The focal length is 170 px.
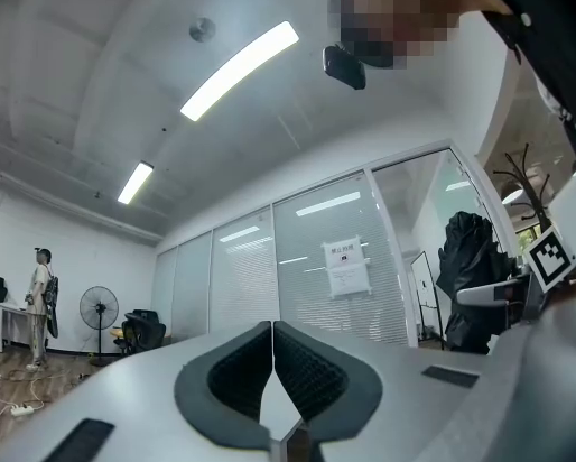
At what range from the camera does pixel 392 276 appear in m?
1.177

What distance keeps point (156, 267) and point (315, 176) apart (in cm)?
374.0

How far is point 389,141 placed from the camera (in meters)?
1.536

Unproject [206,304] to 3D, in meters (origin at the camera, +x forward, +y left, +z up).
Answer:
(1.979, 1.073, -0.977)

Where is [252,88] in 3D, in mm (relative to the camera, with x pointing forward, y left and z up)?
(1744, 408, 1800)

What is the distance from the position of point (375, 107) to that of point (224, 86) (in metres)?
1.762

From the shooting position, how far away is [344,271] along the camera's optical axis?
4.440 feet

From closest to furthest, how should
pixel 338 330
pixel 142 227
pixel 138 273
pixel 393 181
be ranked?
1. pixel 338 330
2. pixel 393 181
3. pixel 138 273
4. pixel 142 227

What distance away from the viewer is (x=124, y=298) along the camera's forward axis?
2.370 metres

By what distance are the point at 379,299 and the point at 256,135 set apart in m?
2.587

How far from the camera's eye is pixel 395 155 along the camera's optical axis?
146.3cm

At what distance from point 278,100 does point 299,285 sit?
89.11 inches

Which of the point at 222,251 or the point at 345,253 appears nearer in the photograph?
the point at 345,253

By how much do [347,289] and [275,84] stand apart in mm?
2424

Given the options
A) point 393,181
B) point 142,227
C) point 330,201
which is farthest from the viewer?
point 142,227

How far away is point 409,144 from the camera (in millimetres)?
1422

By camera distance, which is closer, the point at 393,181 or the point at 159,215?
the point at 393,181

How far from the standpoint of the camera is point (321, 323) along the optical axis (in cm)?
129.6

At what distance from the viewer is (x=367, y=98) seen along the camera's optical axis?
184.8 cm

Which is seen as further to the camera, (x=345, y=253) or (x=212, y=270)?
(x=212, y=270)

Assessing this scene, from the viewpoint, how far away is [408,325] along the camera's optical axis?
3.280 ft

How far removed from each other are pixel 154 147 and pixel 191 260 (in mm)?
2023

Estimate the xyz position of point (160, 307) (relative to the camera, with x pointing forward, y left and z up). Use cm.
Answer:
(253.4, 241.1, -145.9)
